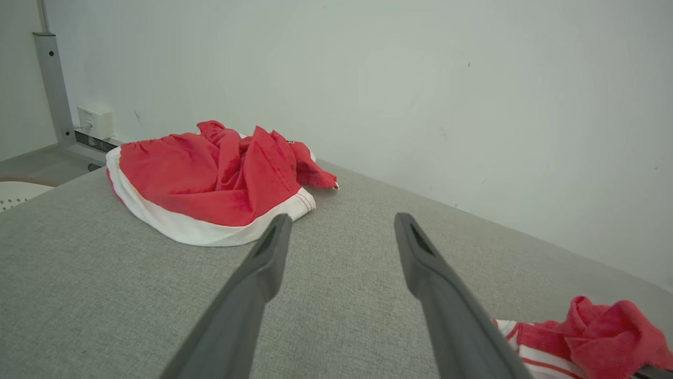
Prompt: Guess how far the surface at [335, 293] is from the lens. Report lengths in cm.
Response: Roughly 22.0 cm from the viewpoint.

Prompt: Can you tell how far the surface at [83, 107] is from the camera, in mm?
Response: The camera is 762 mm from the surface at [83, 107].

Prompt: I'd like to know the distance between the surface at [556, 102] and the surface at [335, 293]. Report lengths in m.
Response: Approximately 0.709 m.

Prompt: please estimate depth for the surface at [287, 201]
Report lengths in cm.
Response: I'd say 26.8 cm.

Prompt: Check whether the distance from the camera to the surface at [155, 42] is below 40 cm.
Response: No

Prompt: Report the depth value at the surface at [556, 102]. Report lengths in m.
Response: Depth: 0.586 m.

